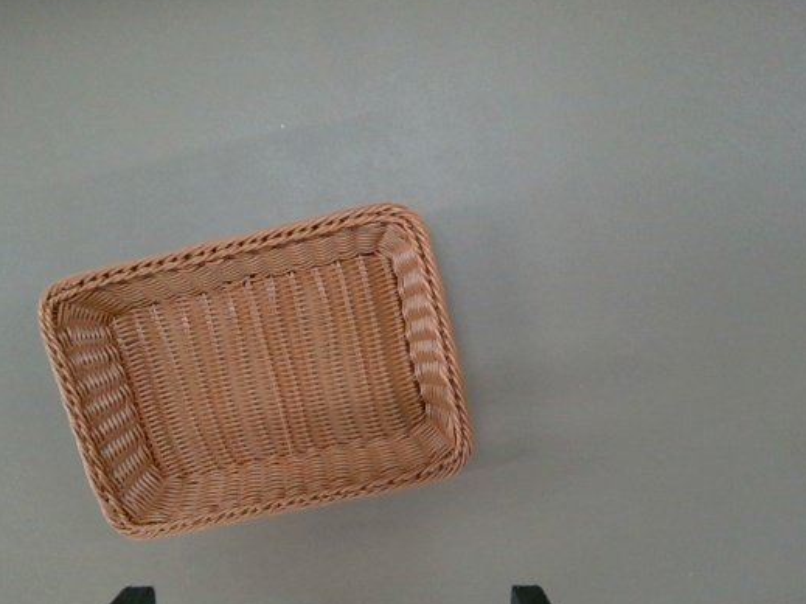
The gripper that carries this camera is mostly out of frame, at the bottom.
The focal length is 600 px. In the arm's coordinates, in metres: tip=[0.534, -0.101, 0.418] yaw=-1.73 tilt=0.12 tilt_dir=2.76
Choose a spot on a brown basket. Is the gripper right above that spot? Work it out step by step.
Brown basket: pixel (441, 350)
Spot straight below the gripper: (373, 348)
Offset right in the image ≈ 0.060 m
Offset up in the image ≈ 0.006 m
Image right, in the arm's axes = (cos(yaw), sin(yaw)) = (cos(-1.73), sin(-1.73)) = (-0.159, -0.987)
Image up, in the arm's axes = (-sin(yaw), cos(yaw)) = (0.987, -0.159)
Move = offset right · image right + offset up · image up = 0.060 · (-0.159, -0.987) + 0.006 · (0.987, -0.159) = (-0.004, -0.060) m
Target = tip + move = (0.534, -0.101) + (-0.004, -0.060) = (0.530, -0.161) m
Length of the move = √((-0.004)² + (-0.060)²) = 0.060 m
Lined up (within 0.02 m)? 0.060 ≥ 0.02, so no
